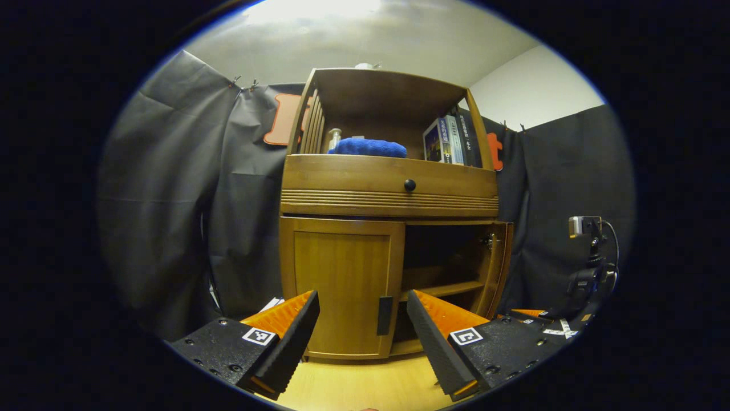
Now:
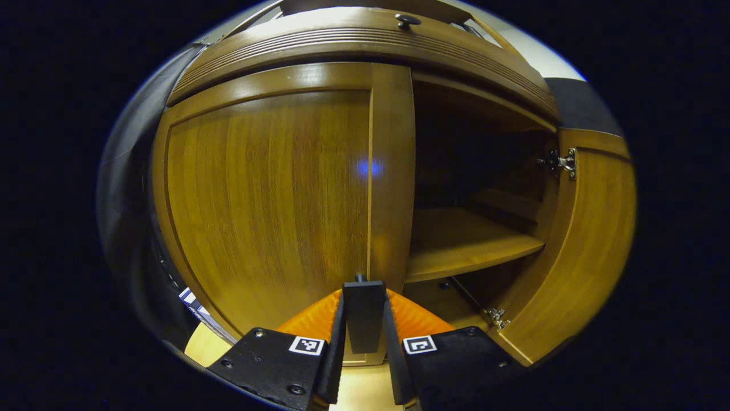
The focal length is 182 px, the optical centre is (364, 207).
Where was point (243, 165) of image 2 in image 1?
[343, 258]
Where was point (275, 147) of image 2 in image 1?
[356, 254]
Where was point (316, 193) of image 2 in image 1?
[369, 269]
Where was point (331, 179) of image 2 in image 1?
[374, 265]
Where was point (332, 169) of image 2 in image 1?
[375, 262]
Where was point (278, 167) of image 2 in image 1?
[357, 260]
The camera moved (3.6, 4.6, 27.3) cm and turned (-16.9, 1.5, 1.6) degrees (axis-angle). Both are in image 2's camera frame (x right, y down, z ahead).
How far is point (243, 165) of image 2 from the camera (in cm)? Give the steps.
In image 1: (343, 258)
Lens distortion: too large to triangulate
Estimated depth: about 10.8 cm
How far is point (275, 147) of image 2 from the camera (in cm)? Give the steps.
In image 1: (356, 254)
Lens distortion: too large to triangulate
Estimated depth: about 10.7 cm
